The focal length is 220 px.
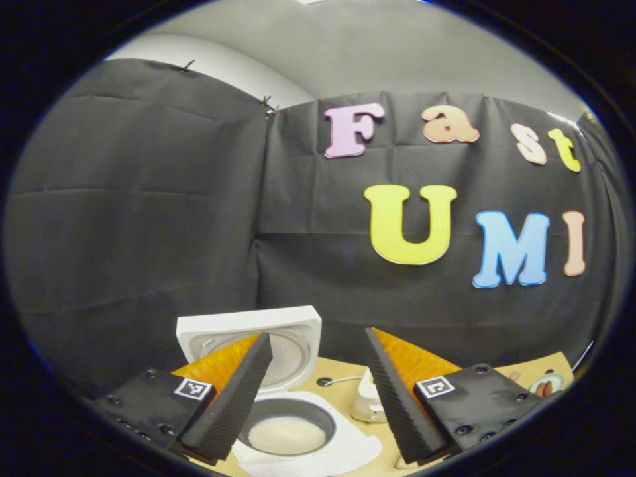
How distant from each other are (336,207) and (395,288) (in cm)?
44.1

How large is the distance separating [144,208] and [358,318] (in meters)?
0.941

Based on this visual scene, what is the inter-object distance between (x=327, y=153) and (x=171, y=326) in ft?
3.465

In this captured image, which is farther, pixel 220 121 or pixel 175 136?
pixel 220 121

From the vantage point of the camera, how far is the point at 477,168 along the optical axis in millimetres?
631

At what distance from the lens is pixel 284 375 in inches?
14.38

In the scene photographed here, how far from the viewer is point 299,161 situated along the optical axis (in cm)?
94.3

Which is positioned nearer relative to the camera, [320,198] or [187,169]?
[187,169]

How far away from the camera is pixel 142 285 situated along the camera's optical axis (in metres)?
0.518

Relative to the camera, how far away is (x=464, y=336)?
0.617 meters

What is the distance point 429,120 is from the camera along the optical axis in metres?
0.719

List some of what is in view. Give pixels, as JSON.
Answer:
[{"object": "rice cooker", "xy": [298, 433]}]

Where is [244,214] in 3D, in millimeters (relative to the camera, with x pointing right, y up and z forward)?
(-329, 120, 903)

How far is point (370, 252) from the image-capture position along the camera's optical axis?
792 mm

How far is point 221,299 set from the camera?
2.569 ft

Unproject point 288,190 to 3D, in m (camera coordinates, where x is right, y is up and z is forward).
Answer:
(-0.136, 0.251, 0.943)

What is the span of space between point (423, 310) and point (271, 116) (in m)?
1.360

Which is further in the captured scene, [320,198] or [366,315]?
[320,198]
